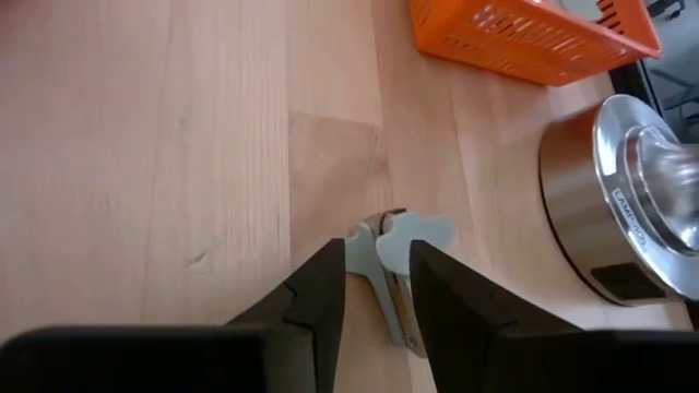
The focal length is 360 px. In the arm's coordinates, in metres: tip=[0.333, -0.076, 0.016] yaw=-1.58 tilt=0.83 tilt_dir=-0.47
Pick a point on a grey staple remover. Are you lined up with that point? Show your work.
Grey staple remover: pixel (384, 242)
Where the gripper would land if it went straight down: (337, 271)
Offset right in the picture ≈ 0.008 m
Offset up in the picture ≈ 0.007 m
Picture right, in the arm's axes = (cos(yaw), sin(yaw)) = (cos(-1.58), sin(-1.58)) = (-0.009, -1.000)
Picture up, in the arm's axes = (-sin(yaw), cos(yaw)) = (1.000, -0.009)
Move = offset right * picture right + offset up * picture up = 0.008 * (-0.009, -1.000) + 0.007 * (1.000, -0.009) = (0.007, -0.008) m
Goal = tip + move = (0.333, -0.076) + (0.007, -0.008) = (0.340, -0.084) m
Length of the move = sqrt(0.007^2 + (-0.008)^2) = 0.011 m
Lined up (within 0.02 m)? 0.011 < 0.02, so yes
